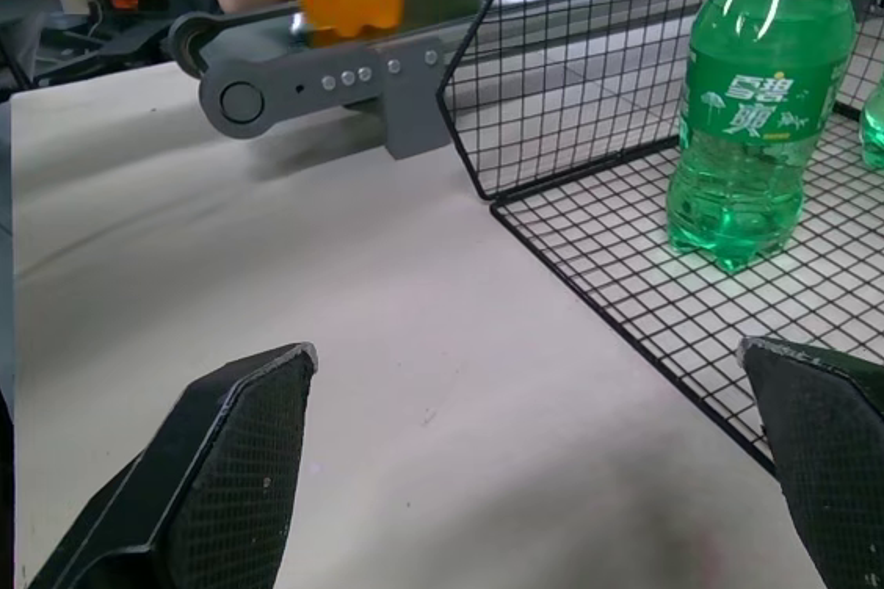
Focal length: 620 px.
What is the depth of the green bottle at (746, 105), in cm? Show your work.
Real size ≈ 5.8 cm
Edge pixels: (682, 96), (828, 117)
Size in pixels = √((828 − 682)² + (117 − 96)²) = 148 px
Depth = focal length × real size ÷ size in pixels = 620 × 5.8 ÷ 148 = 24.3 cm
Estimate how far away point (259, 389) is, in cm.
7.8
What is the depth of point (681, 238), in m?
0.305
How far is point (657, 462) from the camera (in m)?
0.213
